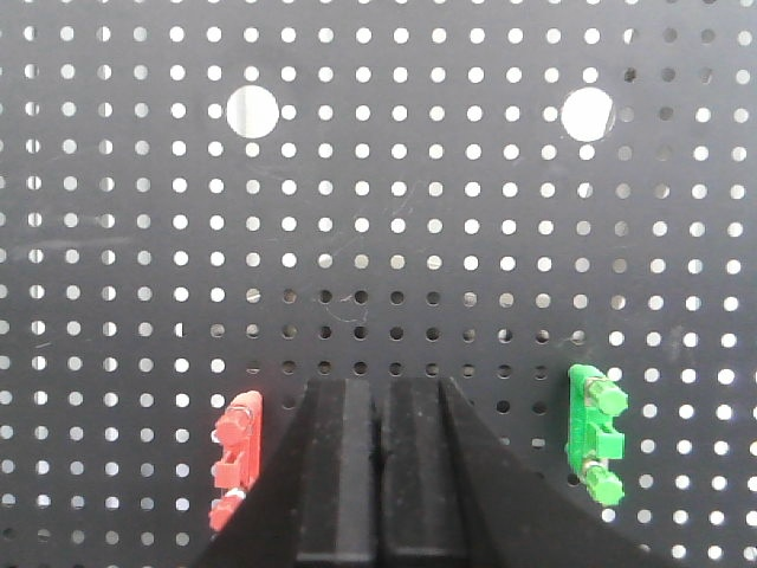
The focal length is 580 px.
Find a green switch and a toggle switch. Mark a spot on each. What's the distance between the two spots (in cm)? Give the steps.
Green switch: at (594, 432), depth ≈ 23.2 cm
Toggle switch: at (238, 454), depth ≈ 24.2 cm
Offset across the image ≈ 14.3 cm
Depth offset = 24.2 − 23.2 = 1.0 cm
Distance = √(offset across the image² + depth offset²) = √(14.3² + 1.0²) = 14.3 cm
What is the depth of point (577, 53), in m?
0.26
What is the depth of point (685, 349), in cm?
26.2
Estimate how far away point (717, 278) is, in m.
0.26
